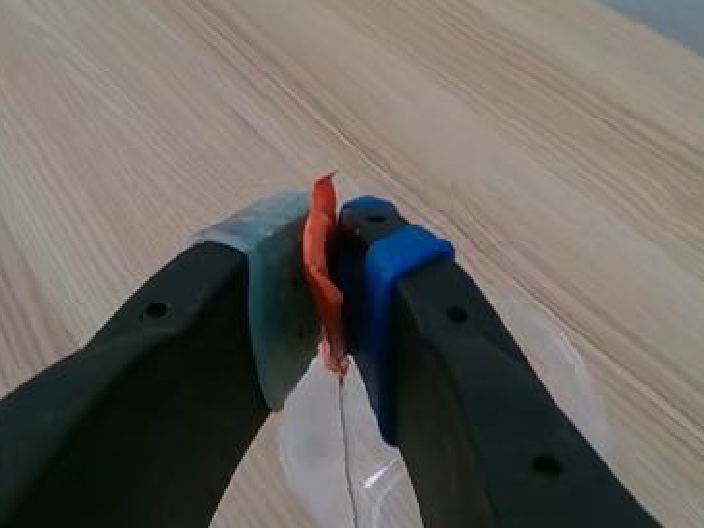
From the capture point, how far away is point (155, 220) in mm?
404

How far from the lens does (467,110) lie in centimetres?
44.7

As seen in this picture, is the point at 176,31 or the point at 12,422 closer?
the point at 12,422

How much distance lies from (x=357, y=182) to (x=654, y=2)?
76.9 centimetres

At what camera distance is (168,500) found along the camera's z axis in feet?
0.278

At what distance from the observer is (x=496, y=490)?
0.062 m

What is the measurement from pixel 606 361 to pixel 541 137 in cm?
15.1

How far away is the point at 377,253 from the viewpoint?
99 mm

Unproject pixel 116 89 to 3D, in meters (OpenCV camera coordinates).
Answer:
(-0.149, -0.111, 0.481)

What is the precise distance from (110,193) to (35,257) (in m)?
0.053

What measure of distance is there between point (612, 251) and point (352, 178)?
14.4 centimetres

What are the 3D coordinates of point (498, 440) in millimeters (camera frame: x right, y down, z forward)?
(13, 15, 67)

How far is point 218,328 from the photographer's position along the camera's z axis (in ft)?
0.303

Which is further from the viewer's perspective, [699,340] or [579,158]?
[579,158]

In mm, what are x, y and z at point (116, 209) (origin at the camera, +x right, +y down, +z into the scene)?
(-125, -30, 412)

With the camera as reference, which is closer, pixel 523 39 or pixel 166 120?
pixel 166 120

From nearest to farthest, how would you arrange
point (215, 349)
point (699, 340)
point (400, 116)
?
point (215, 349) → point (699, 340) → point (400, 116)

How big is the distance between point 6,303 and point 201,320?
0.322m

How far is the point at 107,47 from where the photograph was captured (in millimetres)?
512

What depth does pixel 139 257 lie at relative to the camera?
38.9 cm

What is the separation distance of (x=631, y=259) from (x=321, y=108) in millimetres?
203

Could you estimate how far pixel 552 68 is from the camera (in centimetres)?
47.0

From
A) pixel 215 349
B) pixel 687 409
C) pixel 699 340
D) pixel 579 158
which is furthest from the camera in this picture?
pixel 579 158
